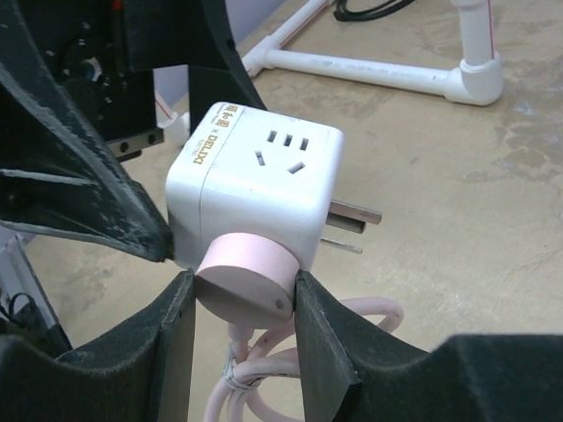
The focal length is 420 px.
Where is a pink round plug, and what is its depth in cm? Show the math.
Location: (245, 284)
Opposite edges: (240, 324), (252, 234)
Size in pixels = sqrt((252 - 240)**2 + (324 - 234)**2) = 91 px
Physical size ~ 3.2 cm
Depth = focal length * physical size / size in pixels = 420 * 3.2 / 91 = 14.8 cm
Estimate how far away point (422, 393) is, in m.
0.046
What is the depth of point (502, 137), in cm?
38.2
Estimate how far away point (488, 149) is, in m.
0.380
